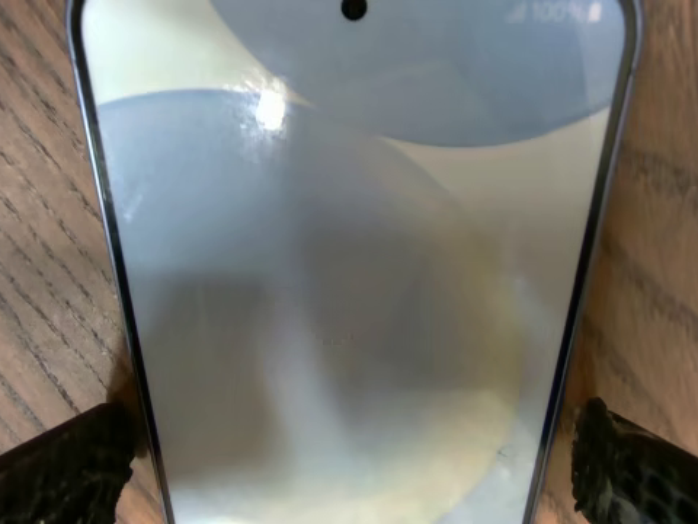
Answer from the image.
Distance of the spot at pixel column 0, row 31 from camera < 10 centimeters?
Answer: yep
does the camera sit more than 20 centimeters from the spot at pixel column 275, row 272
Answer: nope
Which object lies further away from the lens, the spot at pixel column 653, row 309 or the spot at pixel column 582, row 86?
Answer: spot at pixel column 653, row 309
Let me know the depth of the spot at pixel column 511, row 82. Measure in centimetres. Number only.
Answer: 6.4
Report the depth value at the spot at pixel column 429, row 57. Measure in centimetres. Number only.
Answer: 6.3
What distance is the spot at pixel column 32, row 54 from the camera at (centimetres)? Number only.
Answer: 7.3
